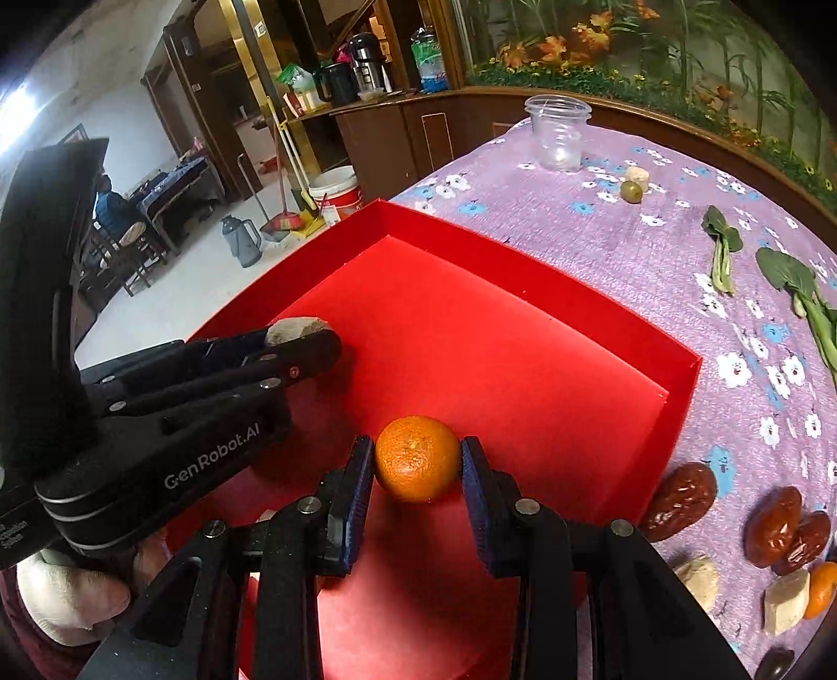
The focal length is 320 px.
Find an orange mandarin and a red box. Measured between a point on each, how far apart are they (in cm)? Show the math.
Orange mandarin: at (417, 459), depth: about 10.5 cm
Red box: at (523, 272), depth: about 16.8 cm
Gap in the image plane: about 10.2 cm
Depth gap = 16.8 - 10.5 = 6.3 cm
Distance = sqrt(gap in the image plane^2 + depth gap^2) = sqrt(10.2^2 + 6.3^2) = 12.0 cm
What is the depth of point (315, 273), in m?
0.22
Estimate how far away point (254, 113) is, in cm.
304.6
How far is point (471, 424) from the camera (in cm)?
14.6
